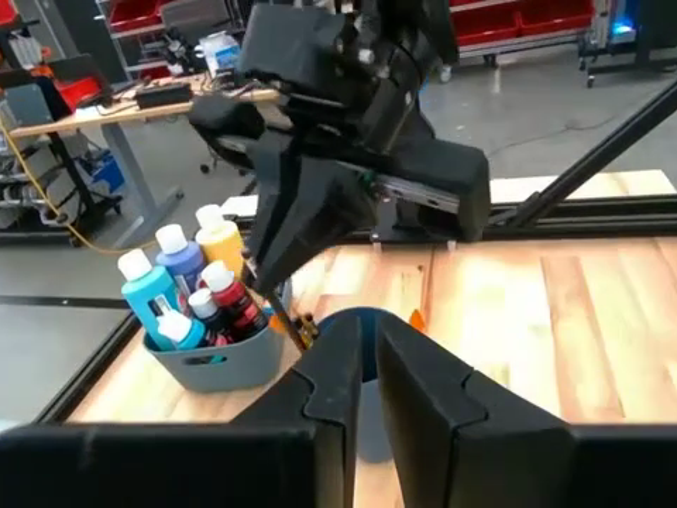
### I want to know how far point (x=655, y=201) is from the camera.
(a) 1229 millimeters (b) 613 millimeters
b

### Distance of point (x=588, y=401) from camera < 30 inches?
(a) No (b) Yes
b

